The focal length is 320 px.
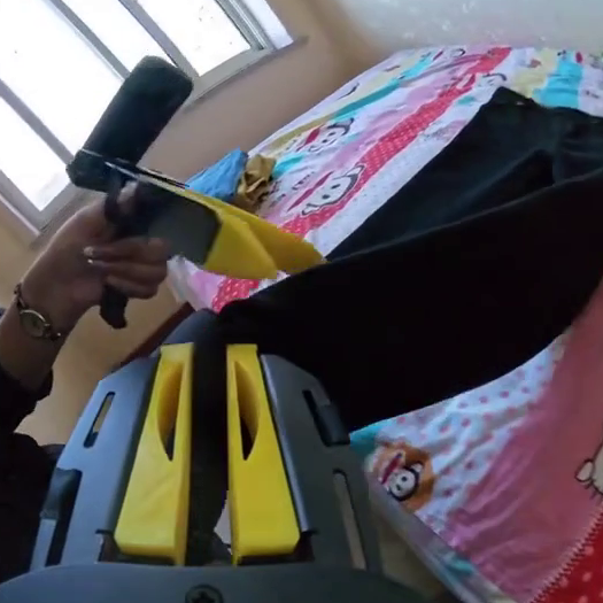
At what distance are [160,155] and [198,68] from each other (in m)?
0.640

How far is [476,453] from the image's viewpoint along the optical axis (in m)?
0.264

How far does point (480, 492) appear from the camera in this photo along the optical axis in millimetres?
240

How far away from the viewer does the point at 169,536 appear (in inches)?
1.91

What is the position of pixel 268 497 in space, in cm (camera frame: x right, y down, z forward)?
(-0.5, 4.3, 6.3)

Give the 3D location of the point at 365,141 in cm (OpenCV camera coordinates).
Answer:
(19.0, -42.5, 83.2)

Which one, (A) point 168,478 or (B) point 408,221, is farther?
(B) point 408,221

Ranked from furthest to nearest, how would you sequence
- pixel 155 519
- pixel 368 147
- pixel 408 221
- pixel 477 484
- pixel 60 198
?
pixel 60 198 > pixel 368 147 > pixel 408 221 > pixel 477 484 > pixel 155 519

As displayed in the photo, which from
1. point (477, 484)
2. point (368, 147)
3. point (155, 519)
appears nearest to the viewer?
point (155, 519)

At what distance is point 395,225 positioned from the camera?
0.524m

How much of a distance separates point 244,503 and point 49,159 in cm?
189.3

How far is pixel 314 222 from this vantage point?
64.4 centimetres

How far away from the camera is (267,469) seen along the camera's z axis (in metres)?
0.070

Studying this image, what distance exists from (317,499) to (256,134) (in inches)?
74.17

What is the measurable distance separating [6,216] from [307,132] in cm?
137.4

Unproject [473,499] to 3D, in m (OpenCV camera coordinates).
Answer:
(0.167, 0.162, 0.239)

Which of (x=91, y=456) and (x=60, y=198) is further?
(x=60, y=198)

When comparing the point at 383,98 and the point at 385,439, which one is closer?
the point at 385,439

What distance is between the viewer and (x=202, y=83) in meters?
1.517

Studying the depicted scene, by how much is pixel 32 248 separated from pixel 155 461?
172.9cm

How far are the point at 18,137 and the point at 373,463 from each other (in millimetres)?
1952

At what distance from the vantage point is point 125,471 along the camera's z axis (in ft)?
0.194

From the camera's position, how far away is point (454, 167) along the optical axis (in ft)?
1.863
